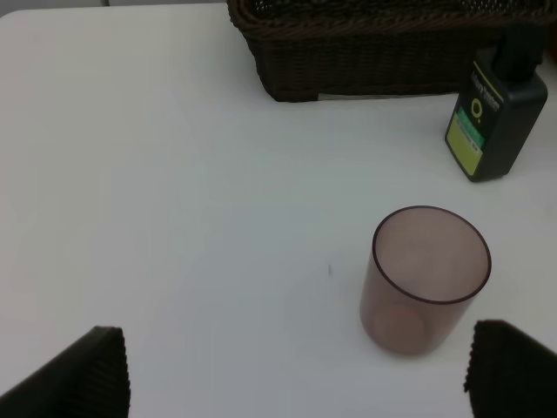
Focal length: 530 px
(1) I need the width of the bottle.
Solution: 61 millimetres.
